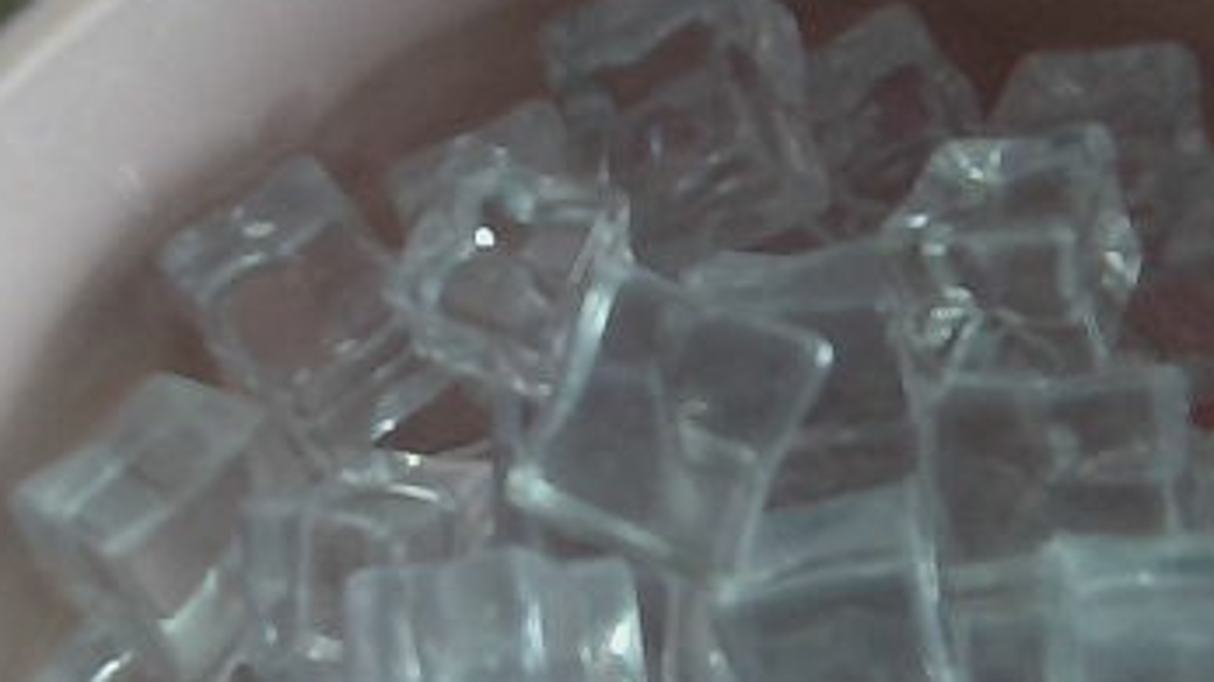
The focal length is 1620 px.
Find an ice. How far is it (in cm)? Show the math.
Location: (495, 659)
Opposite edges: (349, 673), (642, 648)
Size in pixels = √((642 - 349)² + (673 - 648)²) = 294 px
True size ≈ 2.8 cm
Distance from the camera = focal length · true size / size in pixels = 1620 · 2.8 / 294 = 15.4 cm
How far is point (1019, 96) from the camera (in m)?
0.169
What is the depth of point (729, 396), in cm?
14.8
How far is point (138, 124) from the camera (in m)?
0.137
